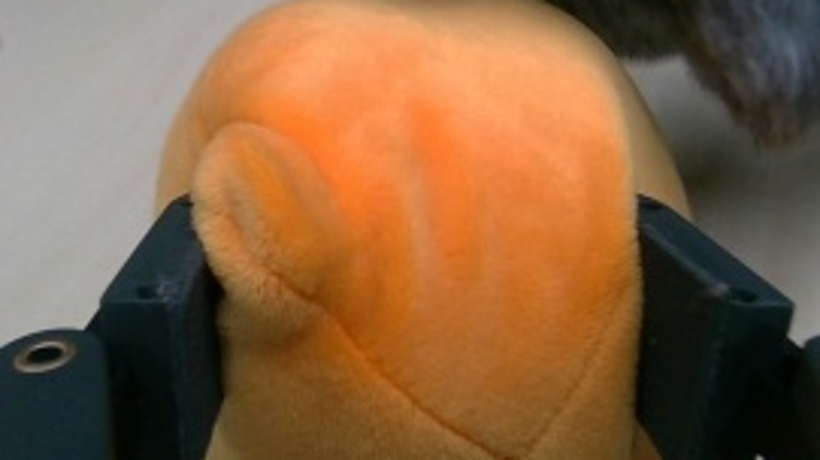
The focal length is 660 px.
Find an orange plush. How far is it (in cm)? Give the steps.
Pixel: (413, 155)
Edges: (222, 328), (636, 251)
Apparent span = sqrt((636 - 222)^2 + (328 - 251)^2) = 421 px
True span ≈ 5.2 cm
Depth = focal length * true span / apparent span = 660 * 5.2 / 421 = 8.2 cm
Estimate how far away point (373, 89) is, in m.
0.080
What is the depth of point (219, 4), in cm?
39.2
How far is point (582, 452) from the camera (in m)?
0.079
